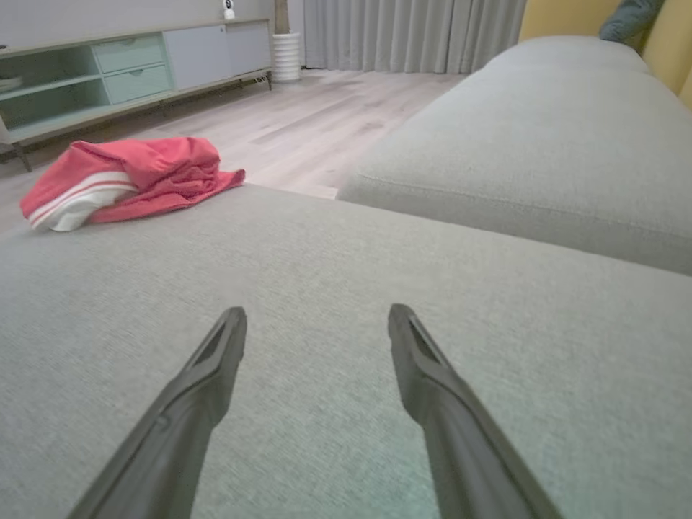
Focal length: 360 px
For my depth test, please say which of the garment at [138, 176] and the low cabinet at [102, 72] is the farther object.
the low cabinet
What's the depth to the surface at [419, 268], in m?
0.263 m
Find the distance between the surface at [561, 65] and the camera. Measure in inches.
45.2 in
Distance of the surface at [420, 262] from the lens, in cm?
27.1 cm
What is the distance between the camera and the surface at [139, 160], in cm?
34.0 cm
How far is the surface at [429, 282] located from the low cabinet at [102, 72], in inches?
89.7 in
